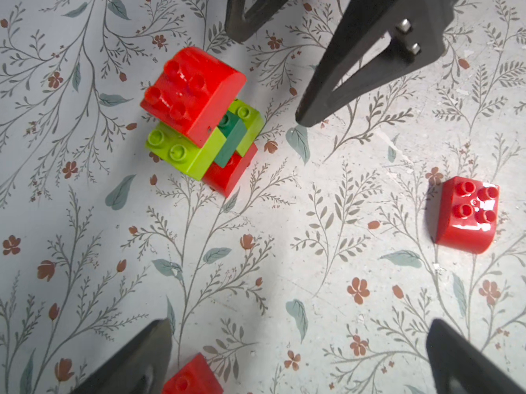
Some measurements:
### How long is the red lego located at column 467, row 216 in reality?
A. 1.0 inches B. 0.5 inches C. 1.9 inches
C

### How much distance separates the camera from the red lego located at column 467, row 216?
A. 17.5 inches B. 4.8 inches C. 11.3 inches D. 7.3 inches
D

